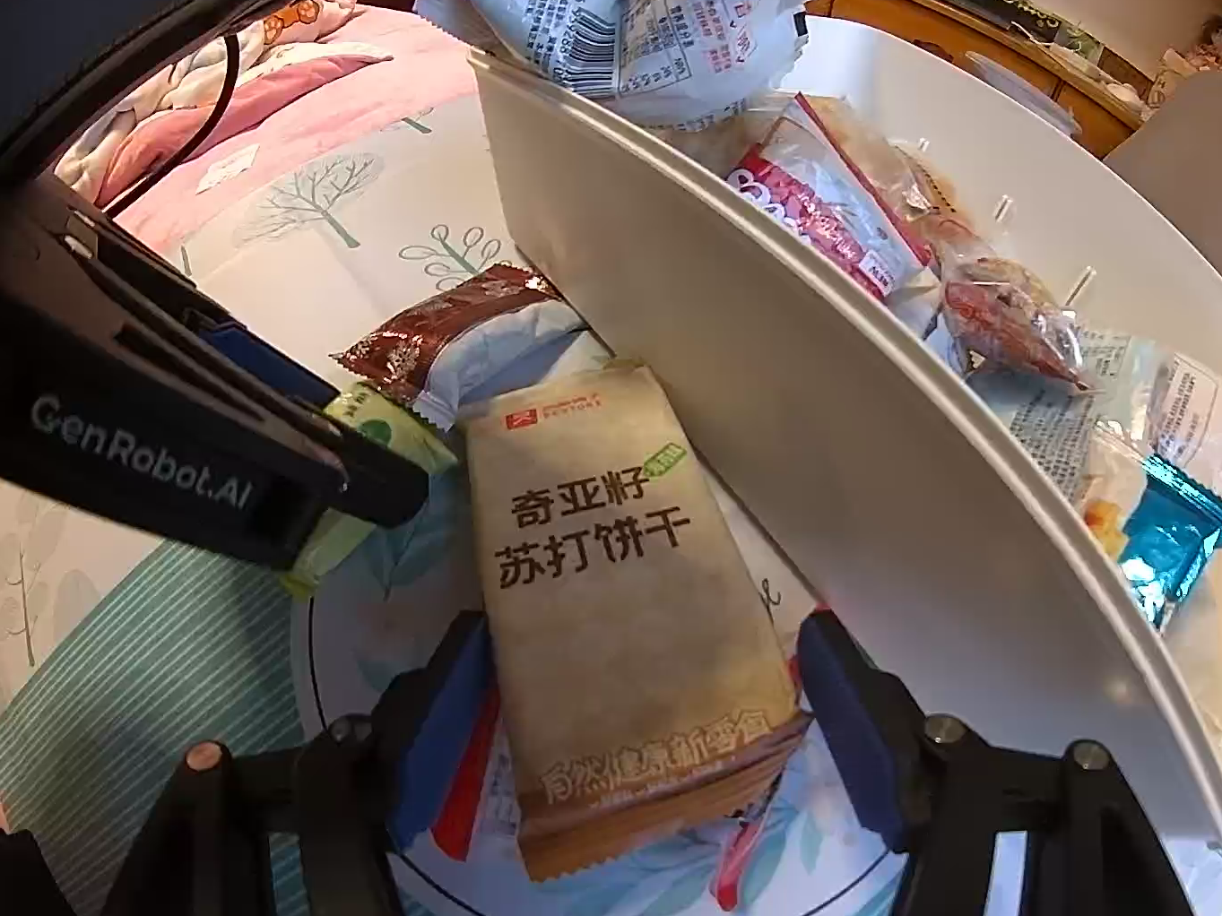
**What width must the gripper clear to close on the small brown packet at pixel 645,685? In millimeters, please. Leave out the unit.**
61

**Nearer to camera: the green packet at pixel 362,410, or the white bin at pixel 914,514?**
white bin

